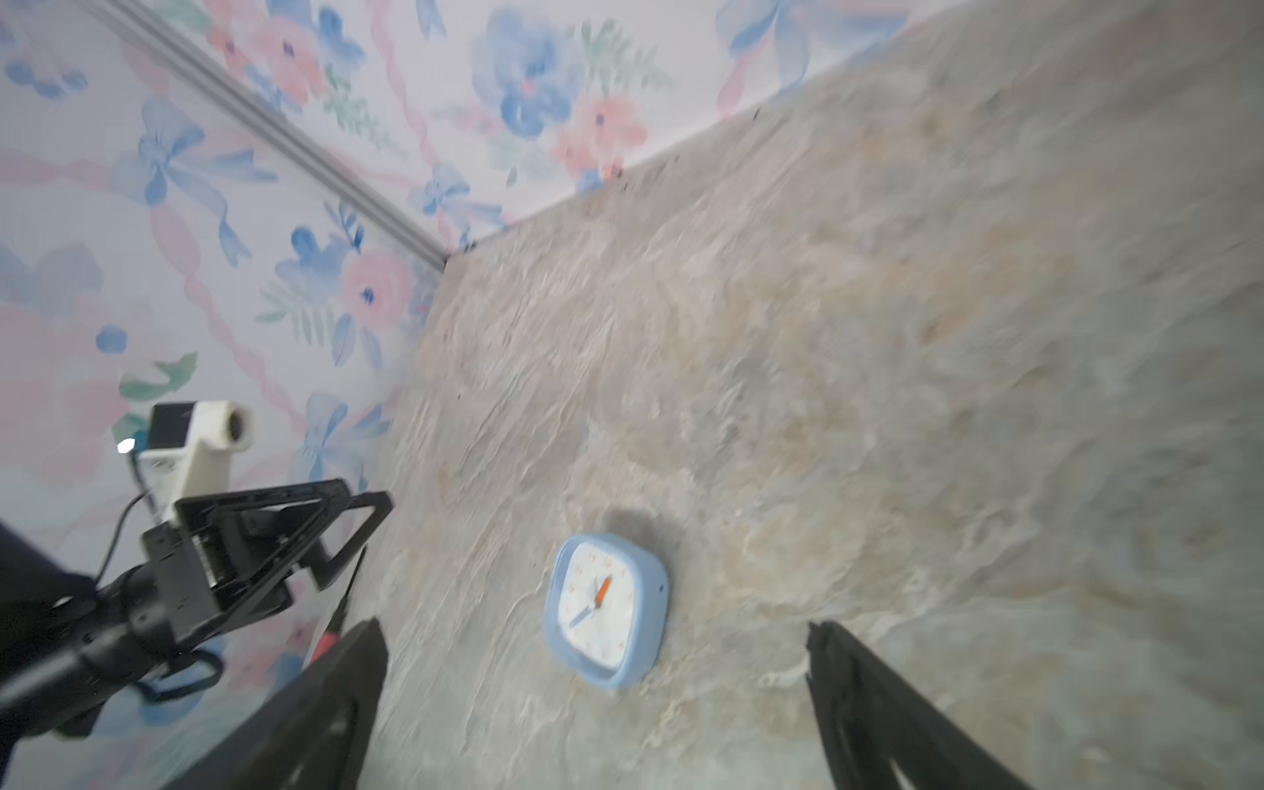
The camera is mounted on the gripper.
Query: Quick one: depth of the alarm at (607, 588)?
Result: Its depth is about 0.335 m.
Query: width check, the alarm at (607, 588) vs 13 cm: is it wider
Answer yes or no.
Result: no
